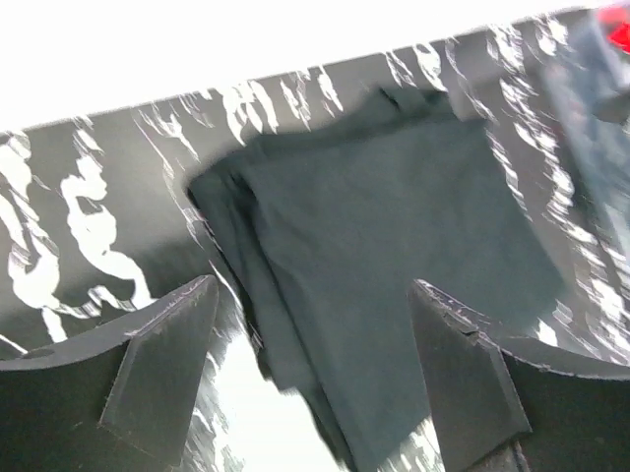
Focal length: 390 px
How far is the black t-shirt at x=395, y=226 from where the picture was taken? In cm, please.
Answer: Approximately 31.4 centimetres.
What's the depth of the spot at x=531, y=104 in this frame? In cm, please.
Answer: The depth is 45.8 centimetres.
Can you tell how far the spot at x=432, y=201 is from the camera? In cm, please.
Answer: Looks like 34.1 centimetres.
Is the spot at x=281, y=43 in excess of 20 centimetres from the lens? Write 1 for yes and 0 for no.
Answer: 1
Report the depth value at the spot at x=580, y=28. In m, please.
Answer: The depth is 0.538 metres.
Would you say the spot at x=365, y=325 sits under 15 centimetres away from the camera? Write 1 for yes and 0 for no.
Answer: 0
